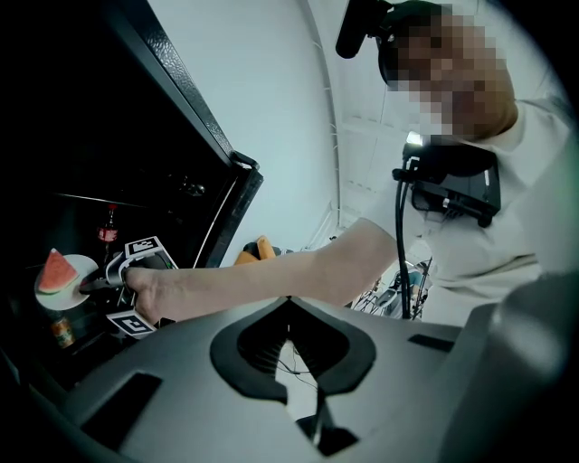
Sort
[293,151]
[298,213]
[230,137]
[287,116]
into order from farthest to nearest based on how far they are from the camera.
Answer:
[298,213], [293,151], [287,116], [230,137]

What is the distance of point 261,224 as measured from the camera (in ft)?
5.337

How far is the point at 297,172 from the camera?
173.7cm

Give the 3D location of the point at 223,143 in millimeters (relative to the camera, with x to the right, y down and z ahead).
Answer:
(-115, -151, 198)

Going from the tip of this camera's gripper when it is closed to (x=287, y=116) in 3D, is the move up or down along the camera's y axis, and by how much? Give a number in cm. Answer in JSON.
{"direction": "up", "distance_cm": 118.2}

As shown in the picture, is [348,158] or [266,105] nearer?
[266,105]

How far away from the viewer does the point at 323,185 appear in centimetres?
274.1

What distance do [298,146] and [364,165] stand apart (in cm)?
192.2

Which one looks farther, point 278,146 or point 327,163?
point 327,163

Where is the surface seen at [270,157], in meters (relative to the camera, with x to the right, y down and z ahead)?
(-0.198, -0.713, 1.226)

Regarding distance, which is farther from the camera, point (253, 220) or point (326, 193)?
point (326, 193)

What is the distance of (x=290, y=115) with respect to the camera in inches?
44.58

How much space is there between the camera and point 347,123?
5.533 feet

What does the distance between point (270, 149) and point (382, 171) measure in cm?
252.6

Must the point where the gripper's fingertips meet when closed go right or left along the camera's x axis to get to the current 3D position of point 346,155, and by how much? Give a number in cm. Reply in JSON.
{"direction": "right", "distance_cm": 121.0}

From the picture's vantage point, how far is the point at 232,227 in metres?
0.313

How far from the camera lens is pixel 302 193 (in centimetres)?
212.7

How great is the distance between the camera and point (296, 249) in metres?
3.136

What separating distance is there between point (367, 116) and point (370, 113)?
70 mm

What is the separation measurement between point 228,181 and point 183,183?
9.8cm

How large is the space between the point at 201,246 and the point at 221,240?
6.5cm

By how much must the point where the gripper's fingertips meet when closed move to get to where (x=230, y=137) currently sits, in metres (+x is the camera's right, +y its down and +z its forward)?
(-0.433, -0.718, 0.697)

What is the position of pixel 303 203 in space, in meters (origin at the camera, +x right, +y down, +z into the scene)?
(0.226, -0.471, 2.330)

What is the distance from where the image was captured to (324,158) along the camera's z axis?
7.231 feet

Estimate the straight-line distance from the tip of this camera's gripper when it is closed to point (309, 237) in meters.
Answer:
3.601

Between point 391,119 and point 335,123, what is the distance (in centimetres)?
88.6

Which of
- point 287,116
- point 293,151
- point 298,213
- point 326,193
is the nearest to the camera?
point 287,116
